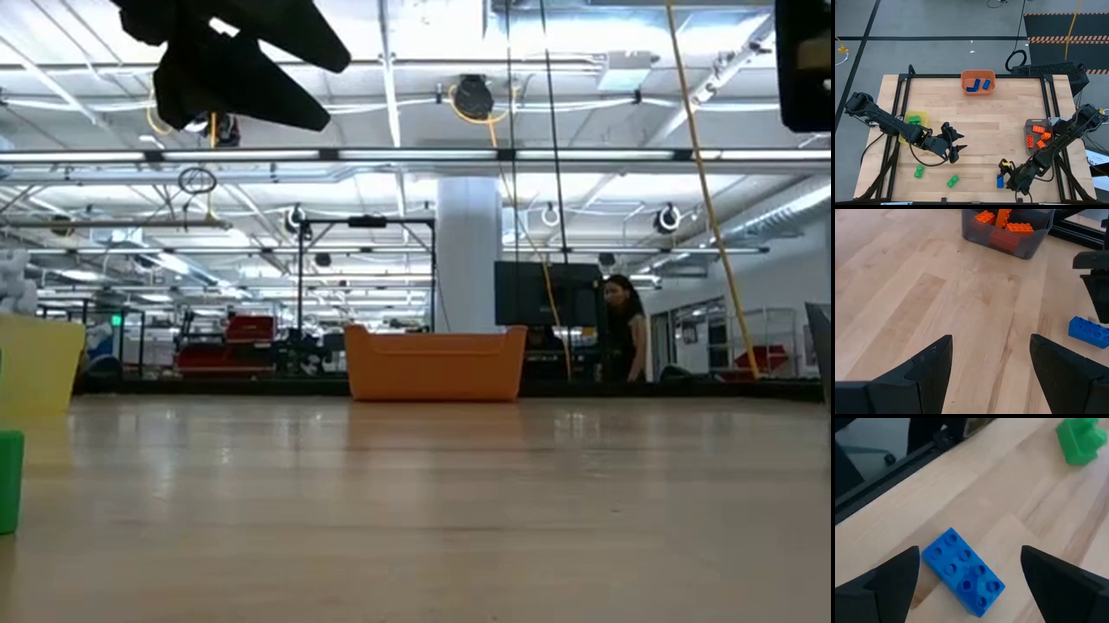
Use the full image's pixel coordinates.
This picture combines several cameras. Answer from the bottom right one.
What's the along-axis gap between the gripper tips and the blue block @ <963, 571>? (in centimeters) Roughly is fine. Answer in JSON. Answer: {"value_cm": 2}
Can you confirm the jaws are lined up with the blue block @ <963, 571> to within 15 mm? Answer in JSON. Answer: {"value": false}
